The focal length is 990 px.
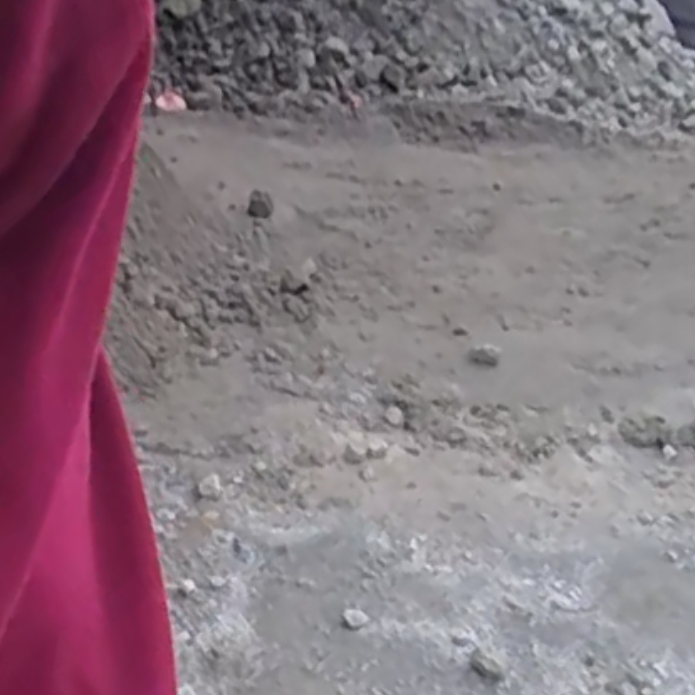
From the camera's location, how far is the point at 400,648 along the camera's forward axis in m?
1.254

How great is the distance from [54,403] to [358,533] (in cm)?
134.2

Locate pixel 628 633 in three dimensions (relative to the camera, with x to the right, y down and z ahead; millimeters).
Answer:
(383, 390, 1336)

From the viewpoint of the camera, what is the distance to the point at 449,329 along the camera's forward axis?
7.853 feet

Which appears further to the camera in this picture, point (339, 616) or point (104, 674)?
point (339, 616)

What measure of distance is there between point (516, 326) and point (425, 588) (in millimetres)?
1181

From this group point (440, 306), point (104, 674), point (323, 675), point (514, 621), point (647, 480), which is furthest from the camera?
point (440, 306)

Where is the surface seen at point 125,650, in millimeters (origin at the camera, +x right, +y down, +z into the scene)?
(-65, 89, 283)

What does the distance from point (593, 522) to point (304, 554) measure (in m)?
0.483

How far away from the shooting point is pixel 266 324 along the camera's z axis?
2309 millimetres

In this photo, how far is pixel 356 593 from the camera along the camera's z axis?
1.348m

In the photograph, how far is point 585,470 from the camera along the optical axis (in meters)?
1.796

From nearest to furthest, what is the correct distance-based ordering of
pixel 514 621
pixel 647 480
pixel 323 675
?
pixel 323 675, pixel 514 621, pixel 647 480

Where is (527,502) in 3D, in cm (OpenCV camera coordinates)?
(30.0, 26.0, 164.8)

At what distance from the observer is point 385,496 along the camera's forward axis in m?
1.640

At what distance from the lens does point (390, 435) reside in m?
1.852

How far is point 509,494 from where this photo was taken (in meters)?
1.680

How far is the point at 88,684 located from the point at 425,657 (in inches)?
40.34

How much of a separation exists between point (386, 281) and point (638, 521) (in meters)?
1.163

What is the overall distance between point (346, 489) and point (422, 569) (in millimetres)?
255

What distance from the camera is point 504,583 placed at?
4.646ft

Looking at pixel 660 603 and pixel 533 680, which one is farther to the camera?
pixel 660 603

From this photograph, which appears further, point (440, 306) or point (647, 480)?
point (440, 306)
